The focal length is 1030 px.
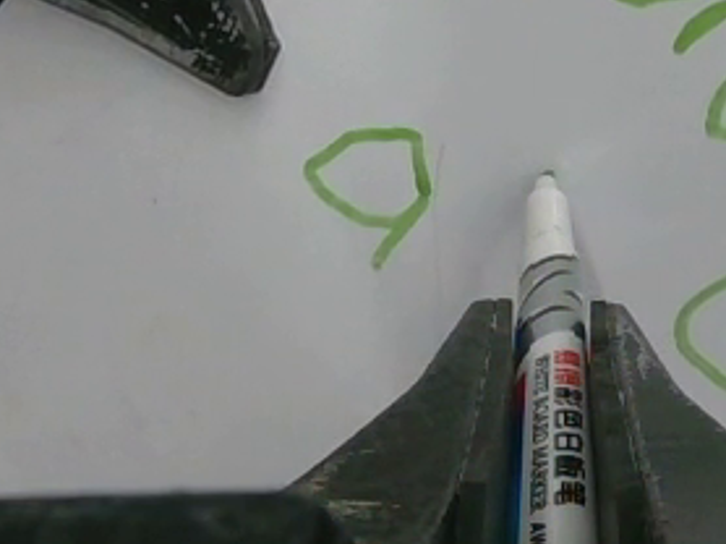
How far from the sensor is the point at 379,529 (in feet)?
0.244

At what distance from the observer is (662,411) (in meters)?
0.099

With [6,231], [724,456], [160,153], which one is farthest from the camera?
[6,231]

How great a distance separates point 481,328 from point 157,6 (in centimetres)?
10.2

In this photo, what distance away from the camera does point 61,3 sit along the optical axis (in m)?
0.201

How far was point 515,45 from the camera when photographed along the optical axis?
0.182 m

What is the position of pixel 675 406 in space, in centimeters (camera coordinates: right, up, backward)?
(3.1, -1.4, -10.1)

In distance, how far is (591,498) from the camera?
10.7cm

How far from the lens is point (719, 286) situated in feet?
0.605

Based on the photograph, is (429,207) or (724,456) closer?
(724,456)

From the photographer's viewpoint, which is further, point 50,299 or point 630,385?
point 50,299

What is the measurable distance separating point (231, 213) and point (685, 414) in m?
0.135

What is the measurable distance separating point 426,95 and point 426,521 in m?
0.128

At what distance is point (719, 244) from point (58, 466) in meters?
0.163

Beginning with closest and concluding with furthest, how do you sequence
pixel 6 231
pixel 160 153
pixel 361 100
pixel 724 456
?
pixel 724 456, pixel 361 100, pixel 160 153, pixel 6 231

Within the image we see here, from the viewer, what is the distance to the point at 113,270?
233 mm

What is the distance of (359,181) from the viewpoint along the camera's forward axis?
20.4cm

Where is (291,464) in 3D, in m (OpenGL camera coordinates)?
(-0.015, -0.042, -0.235)

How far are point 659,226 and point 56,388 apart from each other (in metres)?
0.143

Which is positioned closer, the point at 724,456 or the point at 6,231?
the point at 724,456

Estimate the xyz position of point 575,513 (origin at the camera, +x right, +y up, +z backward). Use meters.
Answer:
(0.022, -0.024, -0.104)

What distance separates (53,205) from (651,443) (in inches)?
6.72

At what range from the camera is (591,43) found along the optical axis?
0.177 m
